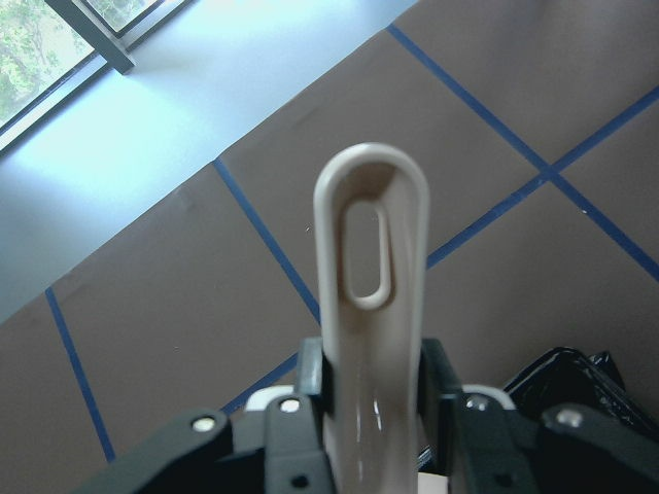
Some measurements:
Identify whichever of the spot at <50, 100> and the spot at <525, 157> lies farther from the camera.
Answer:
the spot at <50, 100>
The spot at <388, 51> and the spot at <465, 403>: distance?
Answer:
46.3 cm
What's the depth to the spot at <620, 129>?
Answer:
41.1 cm
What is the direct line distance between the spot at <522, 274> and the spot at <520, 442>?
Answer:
32.5 cm
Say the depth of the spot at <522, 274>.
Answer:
39.6 cm
